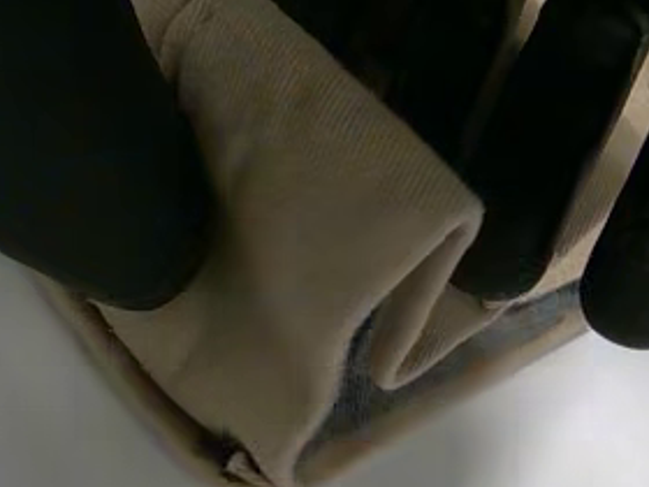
Relative to the camera, point (61, 323) sits at a depth of 129 millimetres.
The range from the camera to point (550, 376) is 203 millimetres.
Point (427, 462) lies at roughly 157 millimetres from the camera.
In this photo, of point (49, 448) and point (645, 400), the one closer to the camera is point (49, 448).
In this image, the depth of point (552, 369) is roughly 206 millimetres.
In this image, the depth of point (545, 349) is roughly 210 millimetres.
The 3D distance between point (552, 369) and point (49, 448) comes to 126 millimetres.
